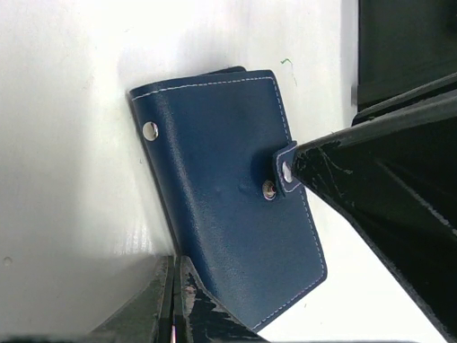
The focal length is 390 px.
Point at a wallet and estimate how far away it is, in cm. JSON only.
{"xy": [211, 120], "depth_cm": 15.3}
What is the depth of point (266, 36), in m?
0.206
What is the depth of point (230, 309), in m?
0.154
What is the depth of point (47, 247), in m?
0.123
